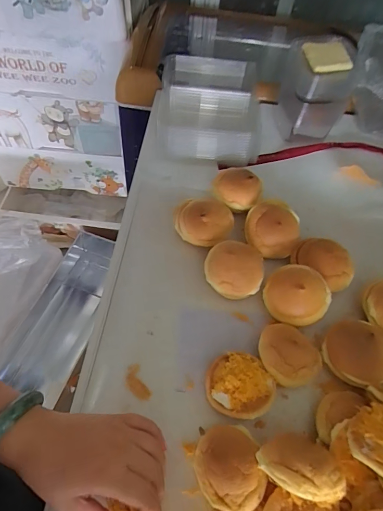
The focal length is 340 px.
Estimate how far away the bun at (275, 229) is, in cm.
52.7
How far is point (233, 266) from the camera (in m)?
0.462
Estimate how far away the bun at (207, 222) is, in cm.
52.7
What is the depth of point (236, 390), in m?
0.400
